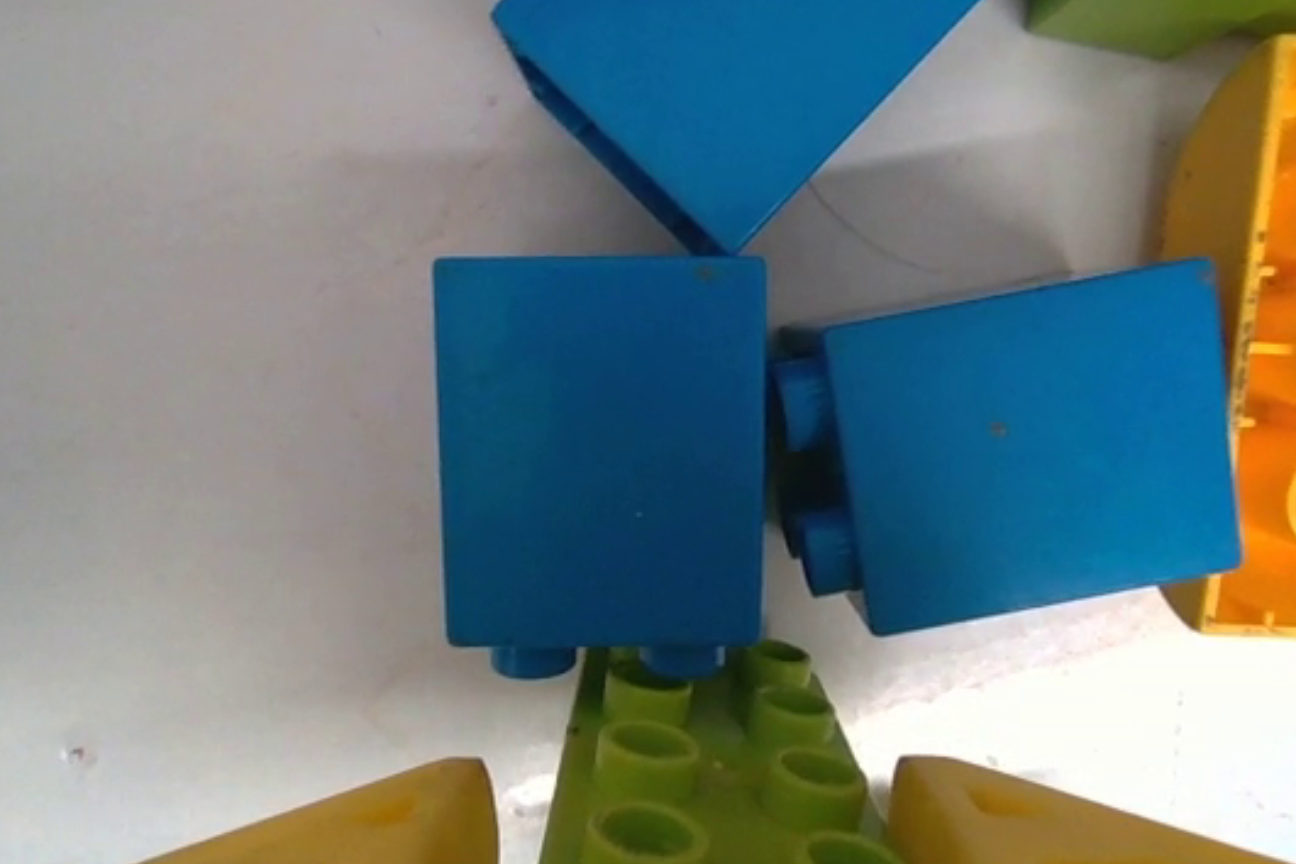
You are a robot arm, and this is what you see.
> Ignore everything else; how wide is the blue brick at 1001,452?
My estimate is 31 mm.
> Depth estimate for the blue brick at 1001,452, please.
The depth is 94 mm.
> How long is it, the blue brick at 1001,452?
Somewhere around 46 mm.
